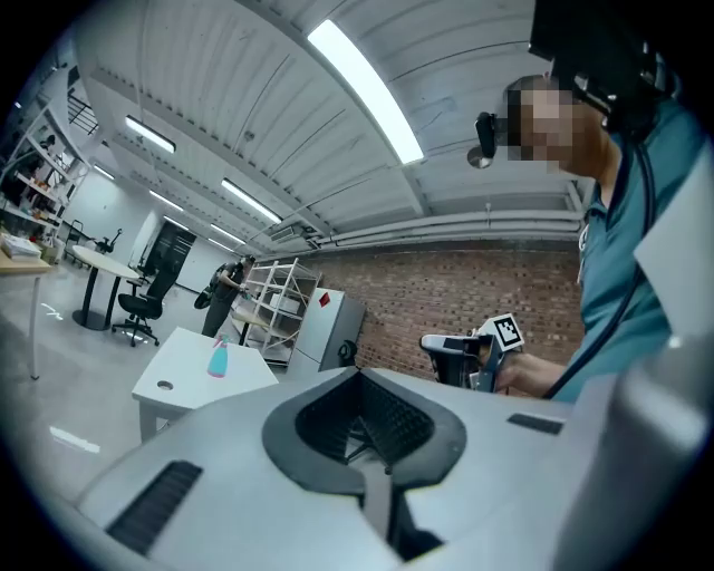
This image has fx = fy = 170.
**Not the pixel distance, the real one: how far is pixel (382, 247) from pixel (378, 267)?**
0.37 m

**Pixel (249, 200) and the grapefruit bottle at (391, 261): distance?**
Not found

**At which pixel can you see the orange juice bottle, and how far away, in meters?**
Orange juice bottle not visible

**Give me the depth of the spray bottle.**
0.58 m

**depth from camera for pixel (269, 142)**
1.59 m

